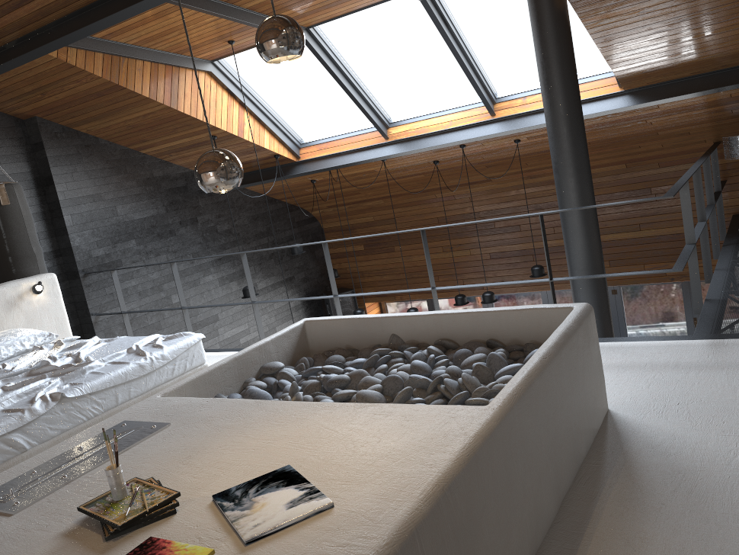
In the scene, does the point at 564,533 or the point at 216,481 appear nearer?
the point at 216,481

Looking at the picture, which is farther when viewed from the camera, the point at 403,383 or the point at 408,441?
the point at 403,383

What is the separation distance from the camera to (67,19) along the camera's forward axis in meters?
5.13

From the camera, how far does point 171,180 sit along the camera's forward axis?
854cm

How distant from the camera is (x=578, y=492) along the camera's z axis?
2.80m

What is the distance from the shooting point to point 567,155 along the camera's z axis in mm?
5164

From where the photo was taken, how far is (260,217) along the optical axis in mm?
9935

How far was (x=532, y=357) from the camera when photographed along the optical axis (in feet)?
9.08

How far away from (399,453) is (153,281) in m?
6.65

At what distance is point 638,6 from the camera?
498 centimetres

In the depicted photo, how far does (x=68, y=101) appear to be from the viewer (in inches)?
263

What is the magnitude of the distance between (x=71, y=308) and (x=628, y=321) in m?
7.27

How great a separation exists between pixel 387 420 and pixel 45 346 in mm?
3373

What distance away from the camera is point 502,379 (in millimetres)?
3058

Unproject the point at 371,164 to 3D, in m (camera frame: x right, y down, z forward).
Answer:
(0.02, -1.44, 8.61)

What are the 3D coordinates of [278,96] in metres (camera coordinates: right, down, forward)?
(-1.06, -2.10, 7.81)

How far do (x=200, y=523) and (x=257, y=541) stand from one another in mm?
250

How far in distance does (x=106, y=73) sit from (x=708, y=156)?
5.72 meters

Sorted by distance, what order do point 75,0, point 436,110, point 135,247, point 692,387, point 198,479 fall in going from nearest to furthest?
point 198,479, point 692,387, point 75,0, point 436,110, point 135,247

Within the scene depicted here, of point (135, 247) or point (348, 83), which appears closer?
point (348, 83)

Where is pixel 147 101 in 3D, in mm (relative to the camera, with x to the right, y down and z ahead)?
(-2198, -1746, 6659)

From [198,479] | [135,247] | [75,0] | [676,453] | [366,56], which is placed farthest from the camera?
[135,247]

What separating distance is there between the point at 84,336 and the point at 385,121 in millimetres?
4178
